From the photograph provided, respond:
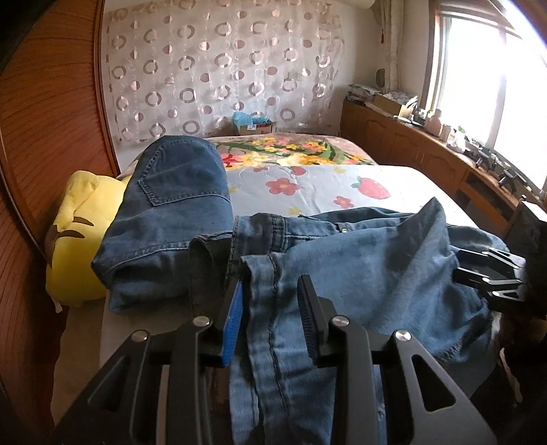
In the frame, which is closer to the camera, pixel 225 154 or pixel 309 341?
pixel 309 341

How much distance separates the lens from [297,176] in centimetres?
37.8

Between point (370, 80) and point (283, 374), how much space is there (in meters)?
2.657

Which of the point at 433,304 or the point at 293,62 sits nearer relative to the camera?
the point at 433,304

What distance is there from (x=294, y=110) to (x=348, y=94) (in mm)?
661

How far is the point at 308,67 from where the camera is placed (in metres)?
1.554

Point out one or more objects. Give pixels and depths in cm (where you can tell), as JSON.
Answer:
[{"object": "yellow plush toy", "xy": [79, 240]}, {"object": "wooden cabinet", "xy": [410, 151], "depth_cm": 129.4}, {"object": "flowered bedsheet", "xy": [308, 192], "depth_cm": 33.9}]

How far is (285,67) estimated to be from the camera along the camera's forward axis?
1.531m

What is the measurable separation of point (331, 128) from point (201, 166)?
217.1 cm

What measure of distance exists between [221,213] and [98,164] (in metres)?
0.958

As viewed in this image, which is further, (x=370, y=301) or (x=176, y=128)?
(x=176, y=128)

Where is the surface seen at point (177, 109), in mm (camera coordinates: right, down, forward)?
(-846, -1065, 1541)

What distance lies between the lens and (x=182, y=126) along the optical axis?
5.475ft

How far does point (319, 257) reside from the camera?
0.146m

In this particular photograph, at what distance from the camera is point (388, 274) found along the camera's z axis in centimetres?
15.4

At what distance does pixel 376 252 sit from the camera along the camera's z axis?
16.9 centimetres

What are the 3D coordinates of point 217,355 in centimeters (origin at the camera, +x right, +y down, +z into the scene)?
(-1.9, 4.5, 6.2)

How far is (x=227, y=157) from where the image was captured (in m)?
1.067
